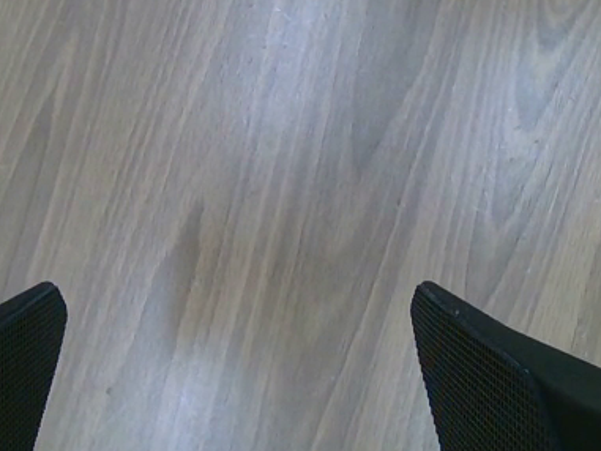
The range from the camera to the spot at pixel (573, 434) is 76 millimetres.
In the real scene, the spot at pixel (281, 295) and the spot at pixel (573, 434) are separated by 204 millimetres, point to point.
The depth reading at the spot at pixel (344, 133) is 280 millimetres.
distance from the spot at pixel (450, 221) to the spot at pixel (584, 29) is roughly 106 millimetres
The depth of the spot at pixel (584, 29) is 284 millimetres.
